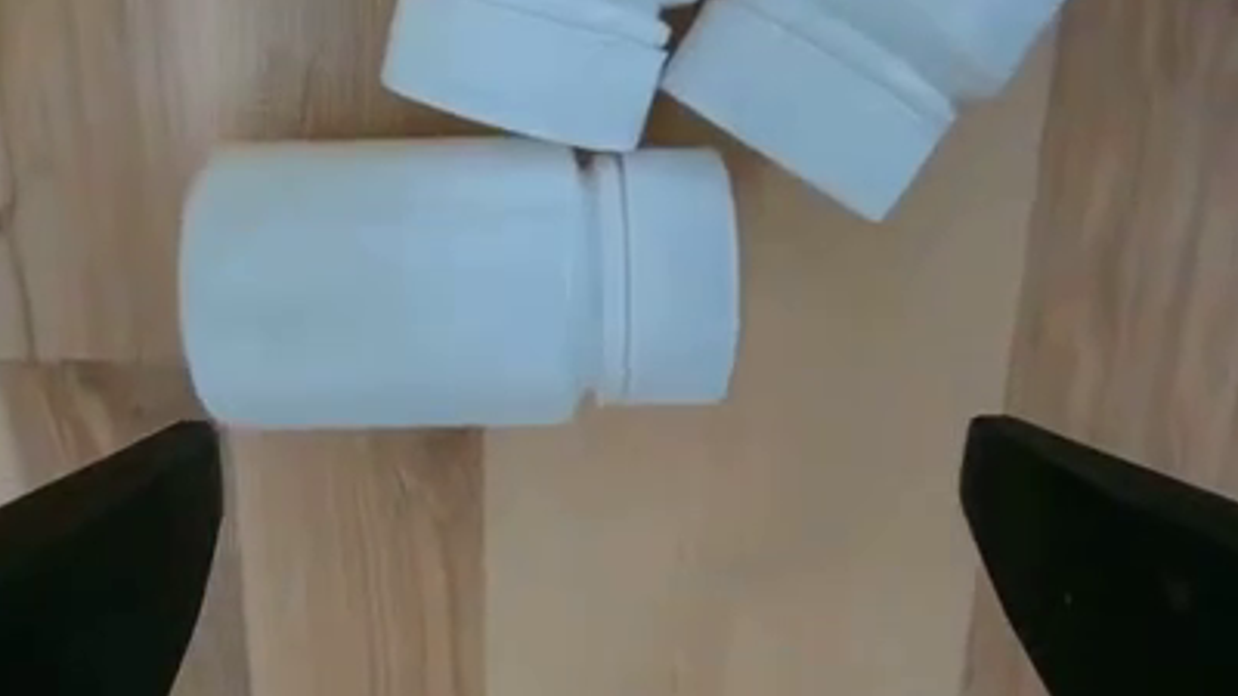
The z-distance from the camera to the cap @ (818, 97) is 5 inches.
